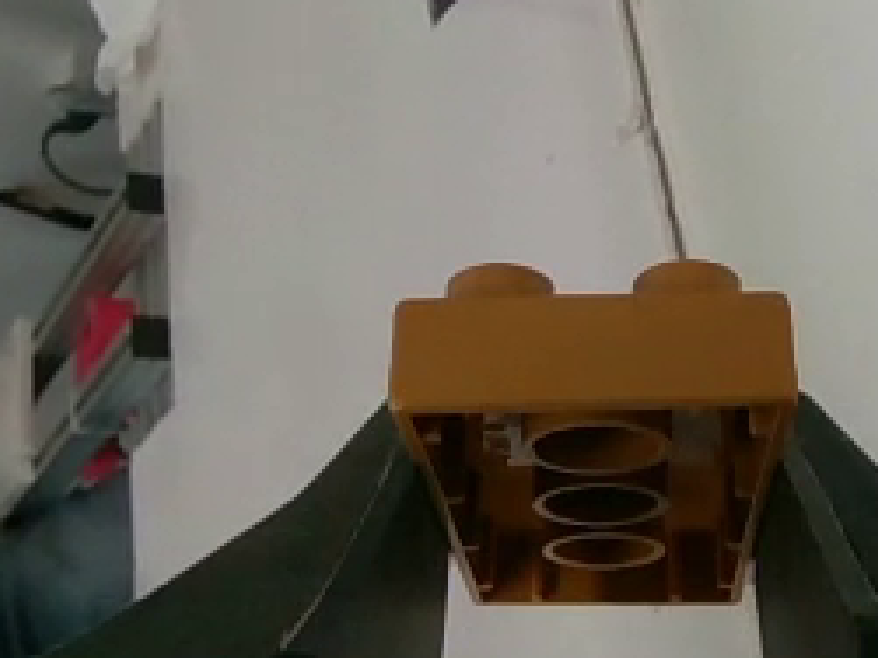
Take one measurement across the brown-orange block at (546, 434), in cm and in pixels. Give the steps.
Actual span: about 3.1 cm
Edges: (404, 434), (785, 434)
Span in pixels = 785 - 404 = 381 px
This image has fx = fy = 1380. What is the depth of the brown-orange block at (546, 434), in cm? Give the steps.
Distance from the camera = focal length * actual span / span in pixels = 1380 * 3.1 / 381 = 11.2 cm
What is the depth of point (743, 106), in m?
0.450
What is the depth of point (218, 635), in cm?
8.3
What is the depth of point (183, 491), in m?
0.859
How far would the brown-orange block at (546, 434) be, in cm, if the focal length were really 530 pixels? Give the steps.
Distance from the camera = focal length * actual span / span in pixels = 530 * 3.1 / 381 = 4.3 cm
